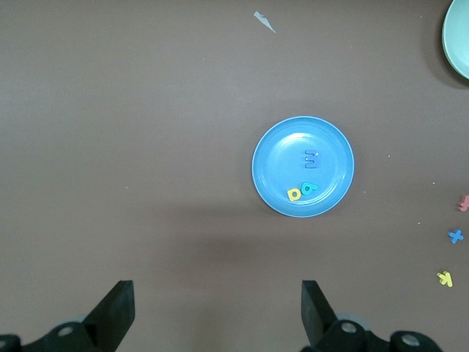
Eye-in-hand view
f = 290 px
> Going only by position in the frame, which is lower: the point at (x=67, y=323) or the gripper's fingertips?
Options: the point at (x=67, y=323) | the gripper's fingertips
the point at (x=67, y=323)
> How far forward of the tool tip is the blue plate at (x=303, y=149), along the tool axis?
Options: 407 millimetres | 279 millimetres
407 millimetres
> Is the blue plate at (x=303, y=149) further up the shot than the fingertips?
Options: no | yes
yes
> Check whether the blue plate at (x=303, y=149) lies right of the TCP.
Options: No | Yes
Yes
